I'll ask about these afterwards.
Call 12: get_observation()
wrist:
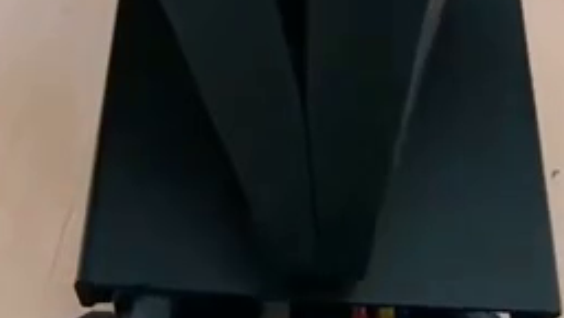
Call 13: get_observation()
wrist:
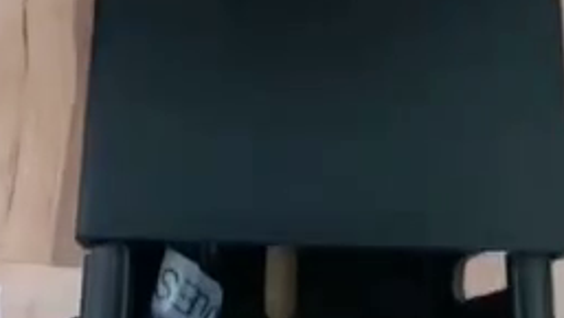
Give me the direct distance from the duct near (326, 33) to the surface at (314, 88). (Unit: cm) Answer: 0.7 centimetres
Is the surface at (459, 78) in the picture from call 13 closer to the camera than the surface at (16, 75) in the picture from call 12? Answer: yep
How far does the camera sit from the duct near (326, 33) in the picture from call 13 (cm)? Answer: 8.2 centimetres
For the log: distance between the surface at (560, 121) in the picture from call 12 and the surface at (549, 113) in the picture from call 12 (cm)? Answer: 0.3 centimetres
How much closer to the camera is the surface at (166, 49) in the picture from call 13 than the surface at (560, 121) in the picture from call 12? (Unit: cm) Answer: 6.2 centimetres
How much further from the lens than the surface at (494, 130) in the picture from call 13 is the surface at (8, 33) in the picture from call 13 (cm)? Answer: 4.7 centimetres
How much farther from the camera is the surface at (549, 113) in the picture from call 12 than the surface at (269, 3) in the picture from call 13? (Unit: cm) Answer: 6.1 centimetres
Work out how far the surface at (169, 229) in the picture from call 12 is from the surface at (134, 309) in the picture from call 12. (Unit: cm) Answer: 1.0 centimetres
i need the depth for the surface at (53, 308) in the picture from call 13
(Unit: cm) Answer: 11.5 centimetres
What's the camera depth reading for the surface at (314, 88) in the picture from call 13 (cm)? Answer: 8.1 centimetres
